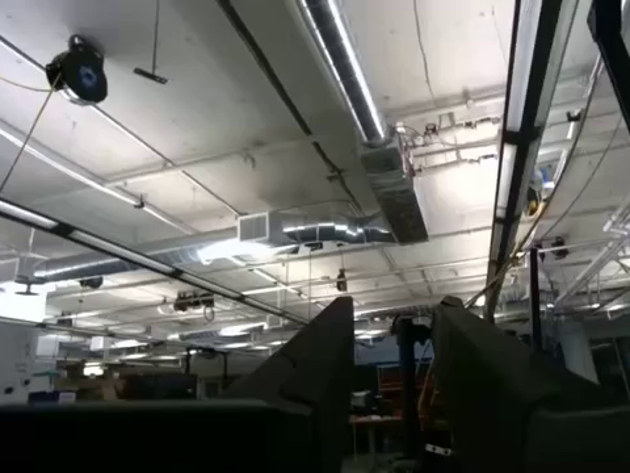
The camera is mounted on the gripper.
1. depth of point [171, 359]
529.0 cm
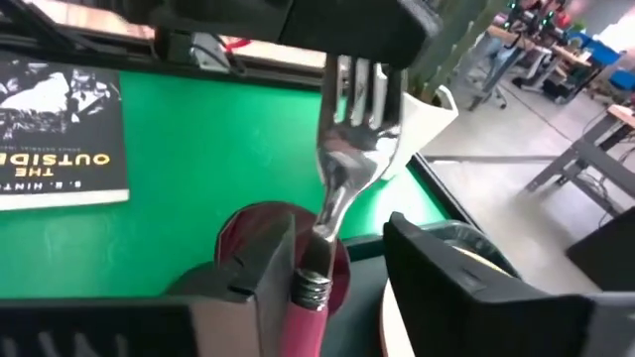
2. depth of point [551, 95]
551.9 cm
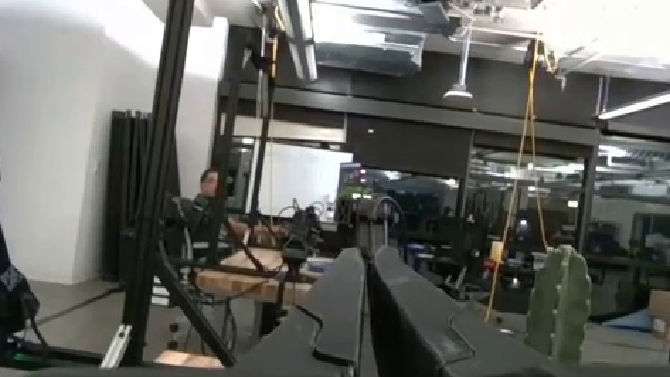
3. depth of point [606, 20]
389.8 cm
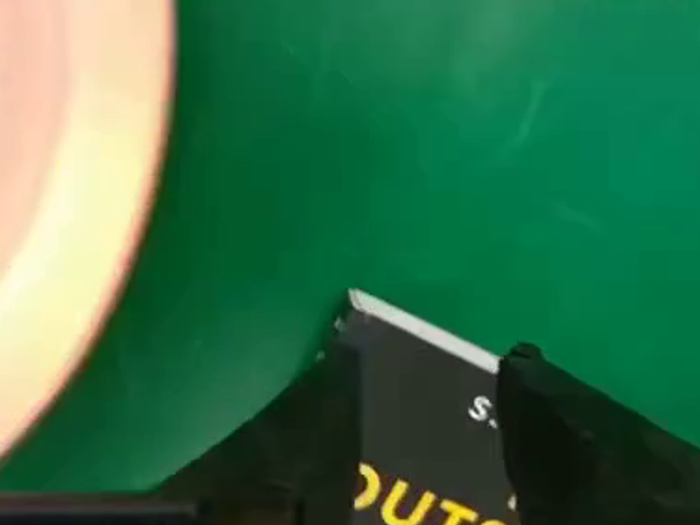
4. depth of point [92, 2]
13.0 cm
